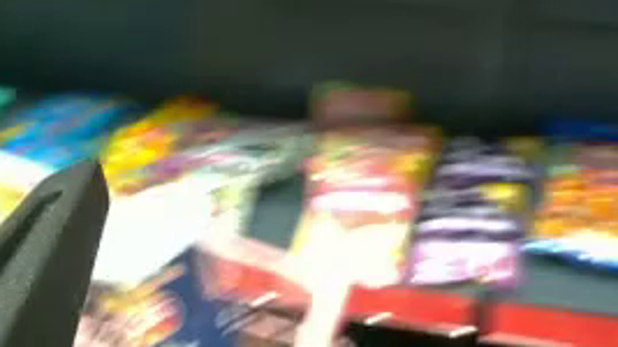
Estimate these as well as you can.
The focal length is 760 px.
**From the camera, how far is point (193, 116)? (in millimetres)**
1020 mm.

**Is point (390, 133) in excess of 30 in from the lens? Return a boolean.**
true

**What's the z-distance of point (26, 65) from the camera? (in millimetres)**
It's roughly 1115 mm from the lens.

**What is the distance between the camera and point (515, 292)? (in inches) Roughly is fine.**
Somewhere near 30 in.

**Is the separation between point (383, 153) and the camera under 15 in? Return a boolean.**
false

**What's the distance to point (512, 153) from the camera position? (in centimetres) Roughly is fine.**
Looks like 91 cm.

